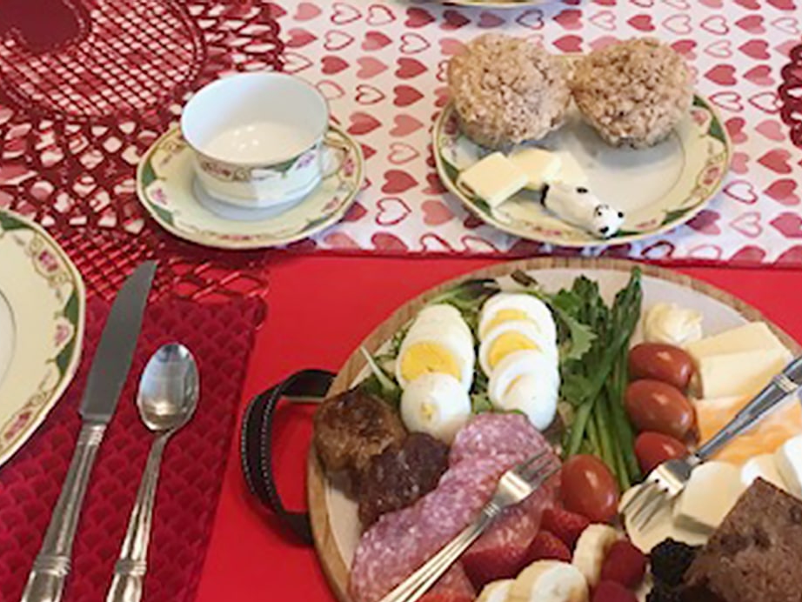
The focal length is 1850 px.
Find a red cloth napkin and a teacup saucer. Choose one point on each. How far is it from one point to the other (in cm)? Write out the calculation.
Red cloth napkin: pixel (116, 494), depth ≈ 92.0 cm
Teacup saucer: pixel (243, 222), depth ≈ 105.4 cm
Offset in the image plane ≈ 15.1 cm
Depth offset = 105.4 - 92.0 = 13.4 cm
Distance = √(offset in the image plane² + depth offset²) = √(15.1² + 13.4²) = 20.2 cm
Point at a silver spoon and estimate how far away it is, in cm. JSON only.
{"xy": [163, 419], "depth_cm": 94.9}
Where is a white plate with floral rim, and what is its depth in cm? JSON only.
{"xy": [609, 174], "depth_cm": 110.2}
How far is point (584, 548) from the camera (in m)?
0.87
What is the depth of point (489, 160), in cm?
107.1
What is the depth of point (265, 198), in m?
1.05
